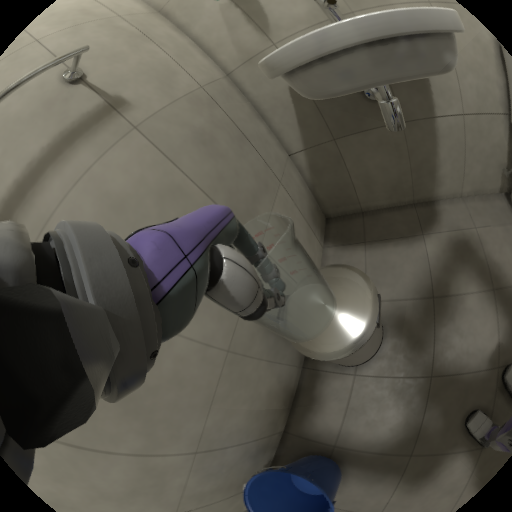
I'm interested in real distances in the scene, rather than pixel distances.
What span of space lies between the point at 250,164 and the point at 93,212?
18.41 inches

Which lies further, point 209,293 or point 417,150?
point 417,150

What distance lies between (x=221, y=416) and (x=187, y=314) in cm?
49.1

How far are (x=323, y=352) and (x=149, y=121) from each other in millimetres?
627

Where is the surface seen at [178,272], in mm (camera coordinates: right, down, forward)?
(-27, 6, 65)

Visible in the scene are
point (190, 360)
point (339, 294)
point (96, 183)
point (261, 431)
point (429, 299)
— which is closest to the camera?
point (96, 183)

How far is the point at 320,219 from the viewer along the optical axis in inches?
39.47

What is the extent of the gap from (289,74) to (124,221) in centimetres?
42.0

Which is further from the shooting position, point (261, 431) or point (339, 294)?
point (261, 431)

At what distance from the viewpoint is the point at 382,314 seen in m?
0.629

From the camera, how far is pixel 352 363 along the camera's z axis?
495 mm

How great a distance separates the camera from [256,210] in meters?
0.567

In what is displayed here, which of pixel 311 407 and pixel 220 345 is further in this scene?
pixel 311 407

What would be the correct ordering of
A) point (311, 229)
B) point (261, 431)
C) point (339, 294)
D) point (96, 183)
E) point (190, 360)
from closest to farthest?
point (96, 183) < point (190, 360) < point (339, 294) < point (261, 431) < point (311, 229)

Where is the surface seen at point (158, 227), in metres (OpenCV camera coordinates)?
(-0.041, -0.012, 0.075)

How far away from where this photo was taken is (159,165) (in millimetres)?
332

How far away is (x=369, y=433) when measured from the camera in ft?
1.293

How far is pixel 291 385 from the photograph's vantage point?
634mm

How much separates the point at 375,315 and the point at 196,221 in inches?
16.17

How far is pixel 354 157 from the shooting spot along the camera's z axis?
693mm

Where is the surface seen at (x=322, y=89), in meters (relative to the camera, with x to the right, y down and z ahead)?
(0.130, -0.325, 0.268)

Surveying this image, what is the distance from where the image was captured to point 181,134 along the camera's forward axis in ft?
1.226

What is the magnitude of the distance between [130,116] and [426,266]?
106.6 cm
